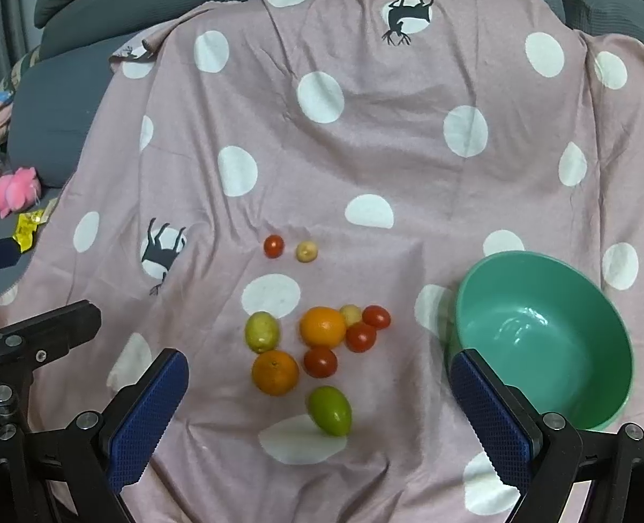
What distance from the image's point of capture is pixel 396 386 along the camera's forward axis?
27.9 centimetres

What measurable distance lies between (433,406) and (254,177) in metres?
0.357

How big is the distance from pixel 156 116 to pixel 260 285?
0.301m

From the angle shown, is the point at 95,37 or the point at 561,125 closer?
the point at 561,125

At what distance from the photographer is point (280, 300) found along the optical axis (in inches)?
14.73

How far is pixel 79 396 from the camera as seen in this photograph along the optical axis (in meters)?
0.256

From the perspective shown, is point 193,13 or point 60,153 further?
point 60,153

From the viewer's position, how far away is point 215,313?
14.12 inches

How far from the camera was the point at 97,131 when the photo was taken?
446 millimetres

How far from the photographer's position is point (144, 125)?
413mm

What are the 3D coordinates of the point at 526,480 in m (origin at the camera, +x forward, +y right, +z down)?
(0.053, 0.048, 0.052)

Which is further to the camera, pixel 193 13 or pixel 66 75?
pixel 66 75

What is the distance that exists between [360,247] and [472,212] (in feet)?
0.592

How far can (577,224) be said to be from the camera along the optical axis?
0.392m

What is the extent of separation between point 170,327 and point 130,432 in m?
0.292

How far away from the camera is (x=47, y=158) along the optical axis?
0.524 m

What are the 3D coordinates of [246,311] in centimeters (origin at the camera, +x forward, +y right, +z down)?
(36.1, -8.5, 5.7)

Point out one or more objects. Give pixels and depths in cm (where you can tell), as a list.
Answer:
- pink plush toy (16, 190)
- small yellow fruit (307, 252): 40.7 cm
- lone tomato (274, 247): 41.7 cm
- pink polka-dot cloth (375, 158): 42.7 cm
- yellow-green fruit (261, 331): 30.7 cm
- green fruit (330, 410): 24.8 cm
